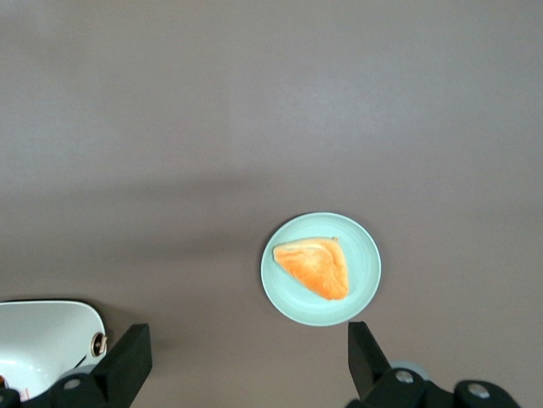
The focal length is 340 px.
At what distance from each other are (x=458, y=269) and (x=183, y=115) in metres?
0.533

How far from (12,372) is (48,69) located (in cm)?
44.5

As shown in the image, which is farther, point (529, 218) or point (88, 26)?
point (529, 218)

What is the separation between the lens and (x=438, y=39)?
0.511 m

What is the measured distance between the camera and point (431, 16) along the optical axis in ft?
1.658

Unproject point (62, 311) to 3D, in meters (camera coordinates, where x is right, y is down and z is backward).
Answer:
(-0.348, 0.179, -0.554)

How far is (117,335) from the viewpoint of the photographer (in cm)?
60.8

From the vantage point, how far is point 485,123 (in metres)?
0.532

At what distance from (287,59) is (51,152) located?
41.2 centimetres

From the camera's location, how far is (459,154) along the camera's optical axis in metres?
0.542

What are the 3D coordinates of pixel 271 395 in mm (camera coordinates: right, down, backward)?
(1, 359, -624)

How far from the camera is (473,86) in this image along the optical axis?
1.714 feet

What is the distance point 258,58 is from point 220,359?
52.4cm

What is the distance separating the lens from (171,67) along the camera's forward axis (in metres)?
0.524

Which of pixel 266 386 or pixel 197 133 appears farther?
pixel 266 386

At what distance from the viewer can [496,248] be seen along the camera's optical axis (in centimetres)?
56.9

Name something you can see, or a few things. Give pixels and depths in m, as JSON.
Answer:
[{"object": "green plate", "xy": [283, 295], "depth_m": 0.574}]
